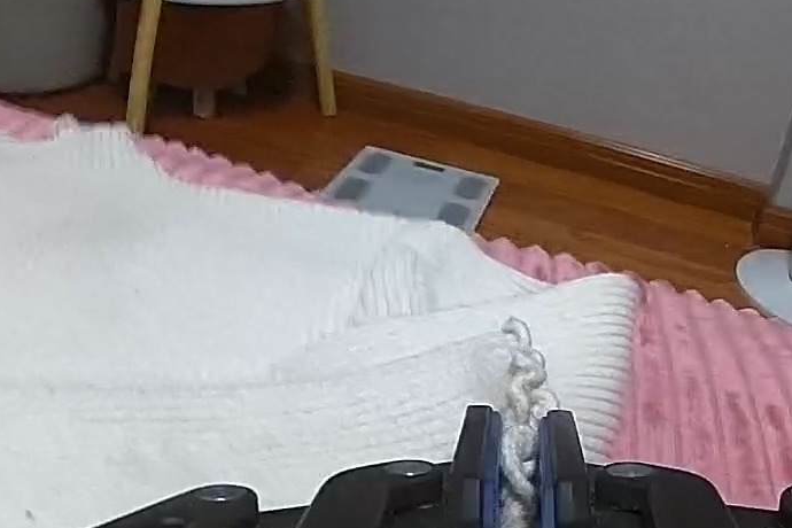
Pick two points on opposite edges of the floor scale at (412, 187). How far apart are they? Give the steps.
Real size ≈ 26.7 cm
Edges: (340, 171), (486, 208)
Size in the image = √((486 - 340)² + (208 - 171)²) = 151 px
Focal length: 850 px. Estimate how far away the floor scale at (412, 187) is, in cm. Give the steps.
Distance = focal length · real size / size in the image = 850 · 26.7 / 151 = 150.3 cm
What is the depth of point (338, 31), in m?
1.719
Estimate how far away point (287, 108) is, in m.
1.713
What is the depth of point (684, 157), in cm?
165.8
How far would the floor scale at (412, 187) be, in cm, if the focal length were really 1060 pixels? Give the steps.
Distance = focal length · real size / size in the image = 1060 · 26.7 / 151 = 187.4 cm
